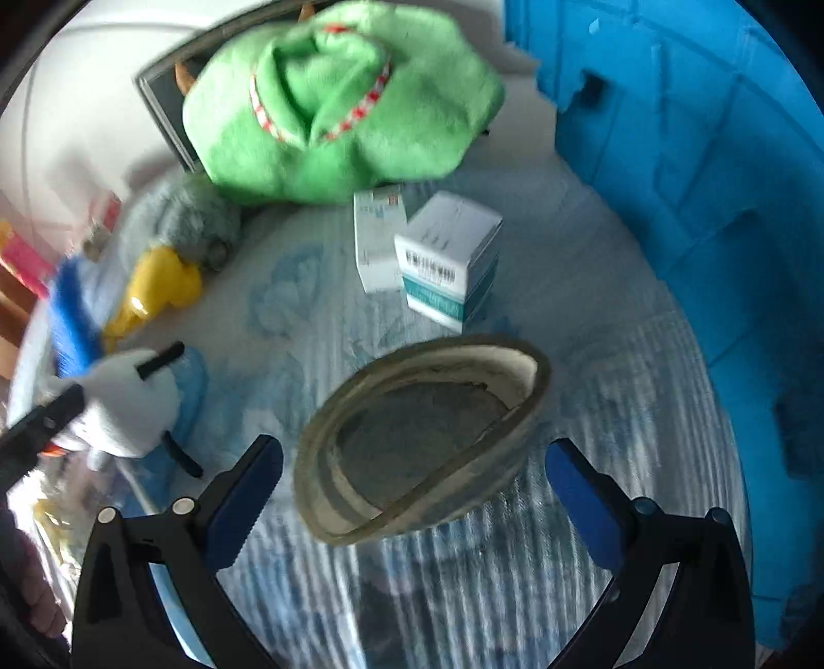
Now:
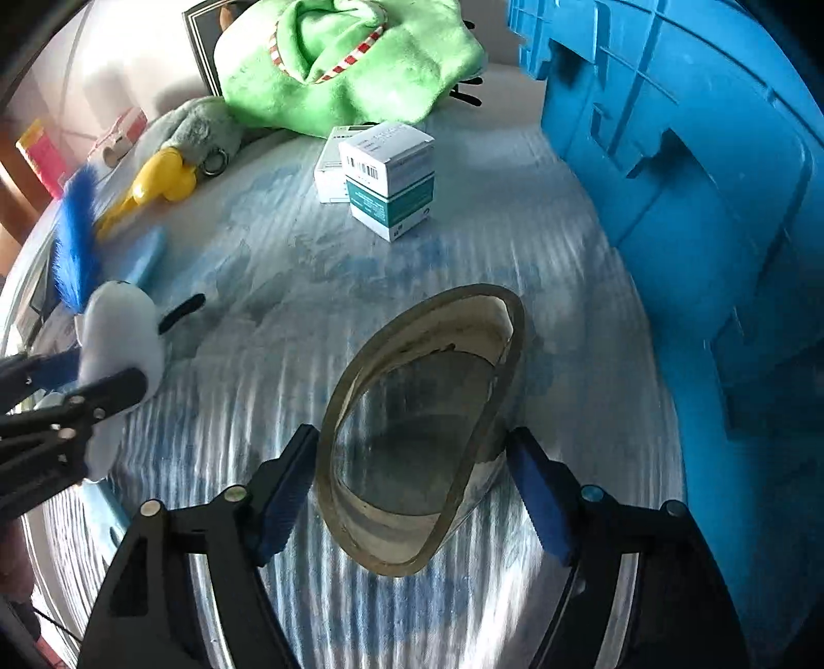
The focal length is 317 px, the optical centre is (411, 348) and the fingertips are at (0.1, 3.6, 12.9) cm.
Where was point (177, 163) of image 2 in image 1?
[177, 266]
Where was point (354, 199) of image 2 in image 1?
[415, 294]
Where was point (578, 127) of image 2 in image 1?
[605, 153]
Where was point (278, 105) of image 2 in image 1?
[279, 177]
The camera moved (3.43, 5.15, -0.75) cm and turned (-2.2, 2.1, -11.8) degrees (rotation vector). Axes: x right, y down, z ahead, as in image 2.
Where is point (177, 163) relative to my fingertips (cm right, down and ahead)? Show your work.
In image 1: (177, 266)
Lens distortion: too large to triangulate
Depth ≈ 16.7 cm
Right of the camera ≈ -18.5 cm
Down from the camera ≈ -14.7 cm
From the fingertips = (right, down, depth) − fingertips = (-18.5, -14.7, 16.7) − (0.1, 3.6, 12.9) = (-18.6, -18.3, 3.8) cm
Is that point where the fingertips would close? no
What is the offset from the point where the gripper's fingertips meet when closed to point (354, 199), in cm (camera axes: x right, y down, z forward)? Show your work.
In image 1: (415, 294)
Lens distortion: too large to triangulate
Depth ≈ 16.4 cm
Right of the camera ≈ -3.3 cm
Down from the camera ≈ -8.5 cm
From the fingertips = (right, down, depth) − fingertips = (-3.3, -8.5, 16.4) − (0.1, 3.6, 12.9) = (-3.4, -12.1, 3.5) cm
Is that point where the fingertips would close? no
